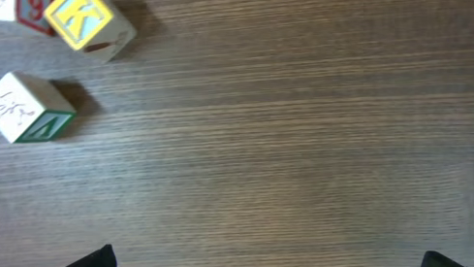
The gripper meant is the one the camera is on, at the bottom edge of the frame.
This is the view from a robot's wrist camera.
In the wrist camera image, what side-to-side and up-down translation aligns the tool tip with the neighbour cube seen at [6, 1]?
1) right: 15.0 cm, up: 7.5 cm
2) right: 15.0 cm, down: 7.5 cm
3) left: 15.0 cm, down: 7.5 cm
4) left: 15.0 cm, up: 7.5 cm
4
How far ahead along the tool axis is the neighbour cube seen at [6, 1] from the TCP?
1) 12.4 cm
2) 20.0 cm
1
